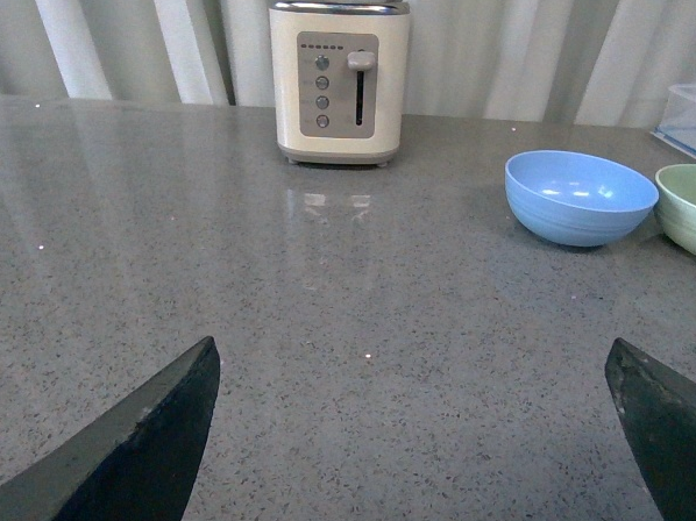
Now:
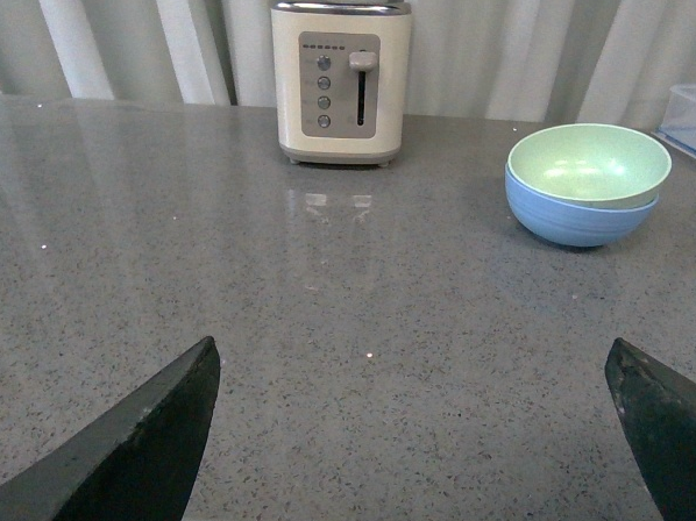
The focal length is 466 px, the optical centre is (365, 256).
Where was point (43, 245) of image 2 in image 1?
[41, 246]
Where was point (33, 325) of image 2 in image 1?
[30, 326]
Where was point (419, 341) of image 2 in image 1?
[418, 341]
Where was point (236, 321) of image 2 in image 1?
[234, 322]
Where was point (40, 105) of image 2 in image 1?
[37, 105]
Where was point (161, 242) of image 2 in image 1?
[159, 242]
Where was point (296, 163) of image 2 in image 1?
[294, 163]
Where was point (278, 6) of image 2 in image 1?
[276, 6]
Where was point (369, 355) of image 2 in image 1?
[367, 355]
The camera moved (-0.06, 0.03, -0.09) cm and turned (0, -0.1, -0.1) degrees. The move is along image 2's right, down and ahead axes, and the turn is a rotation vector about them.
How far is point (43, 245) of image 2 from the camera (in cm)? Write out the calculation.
Same point in image 1: (41, 246)
Lens distortion: small
Without the rotation = (41, 246) rotated by (0, 0.1, 0.1) degrees = (42, 245)
Parallax in x = 42 - 43 = -1 px, too small to triangulate
Depth by eye ≈ 40.3 cm
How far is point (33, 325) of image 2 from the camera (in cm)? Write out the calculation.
Same point in image 1: (30, 326)
Lens distortion: small
Without the rotation = (30, 326) rotated by (0, 0.1, 0.1) degrees = (31, 325)
Parallax in x = 31 - 33 = -2 px, too small to triangulate
Depth by eye ≈ 31.6 cm
